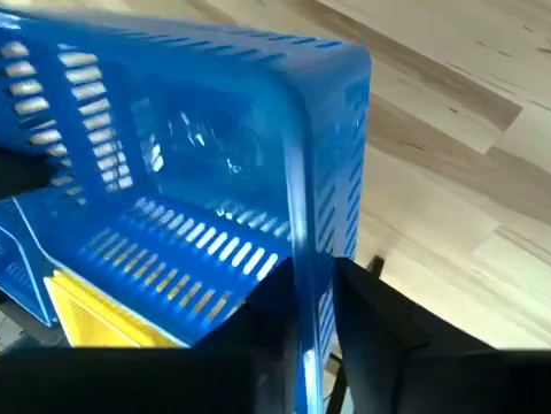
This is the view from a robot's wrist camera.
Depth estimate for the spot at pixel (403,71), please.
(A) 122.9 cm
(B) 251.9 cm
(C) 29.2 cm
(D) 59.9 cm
C
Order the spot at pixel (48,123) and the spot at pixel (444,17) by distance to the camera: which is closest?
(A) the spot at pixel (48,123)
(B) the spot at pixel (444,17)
A
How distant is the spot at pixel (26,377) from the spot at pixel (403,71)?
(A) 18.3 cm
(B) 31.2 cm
B
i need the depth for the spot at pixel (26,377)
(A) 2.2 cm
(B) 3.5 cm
B
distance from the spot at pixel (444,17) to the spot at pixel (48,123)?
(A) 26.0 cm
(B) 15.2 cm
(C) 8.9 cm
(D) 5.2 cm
A
